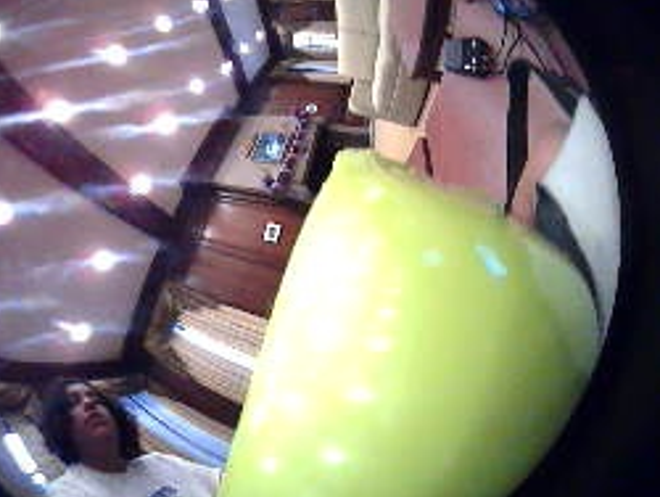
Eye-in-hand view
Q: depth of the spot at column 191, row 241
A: approx. 141.8 in
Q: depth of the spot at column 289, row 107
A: approx. 167.4 in
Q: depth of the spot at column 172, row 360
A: approx. 115.0 in
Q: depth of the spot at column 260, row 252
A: approx. 139.5 in
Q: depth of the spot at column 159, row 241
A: approx. 130.3 in
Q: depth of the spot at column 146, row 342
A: approx. 116.3 in
